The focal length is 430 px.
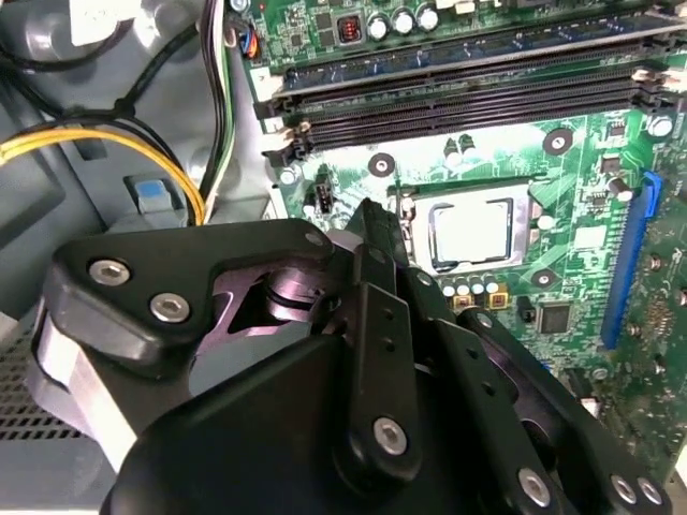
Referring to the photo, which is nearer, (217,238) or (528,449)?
(528,449)

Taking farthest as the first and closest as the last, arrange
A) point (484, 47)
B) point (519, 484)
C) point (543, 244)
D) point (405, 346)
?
point (543, 244)
point (484, 47)
point (405, 346)
point (519, 484)

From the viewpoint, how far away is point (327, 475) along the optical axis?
0.198 feet

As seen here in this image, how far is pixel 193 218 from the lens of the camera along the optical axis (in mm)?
200

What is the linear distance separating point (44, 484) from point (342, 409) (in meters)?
0.09

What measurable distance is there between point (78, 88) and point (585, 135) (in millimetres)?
225

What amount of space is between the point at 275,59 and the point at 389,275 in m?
0.11

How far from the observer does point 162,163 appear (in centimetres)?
15.6

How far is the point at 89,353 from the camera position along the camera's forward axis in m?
0.07

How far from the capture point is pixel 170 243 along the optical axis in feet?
0.28

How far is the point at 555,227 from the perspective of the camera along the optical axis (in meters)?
0.20

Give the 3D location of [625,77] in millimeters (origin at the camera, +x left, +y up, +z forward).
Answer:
(-106, 67, 157)

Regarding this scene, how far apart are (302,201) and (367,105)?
0.06 meters

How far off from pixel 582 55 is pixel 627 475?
142 mm

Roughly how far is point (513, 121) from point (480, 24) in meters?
0.04

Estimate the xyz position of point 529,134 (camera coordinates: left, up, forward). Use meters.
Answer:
(-0.079, 0.051, 0.178)

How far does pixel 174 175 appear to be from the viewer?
0.16 m

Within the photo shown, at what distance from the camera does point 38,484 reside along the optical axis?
104 mm

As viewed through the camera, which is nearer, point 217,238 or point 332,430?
point 332,430

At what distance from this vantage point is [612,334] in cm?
22.5

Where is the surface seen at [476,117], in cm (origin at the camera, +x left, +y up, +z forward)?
(-5.4, 5.6, 17.1)

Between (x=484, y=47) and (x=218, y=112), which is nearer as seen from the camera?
(x=484, y=47)

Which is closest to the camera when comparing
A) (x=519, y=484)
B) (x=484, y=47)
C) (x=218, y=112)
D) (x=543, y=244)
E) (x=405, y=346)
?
(x=519, y=484)
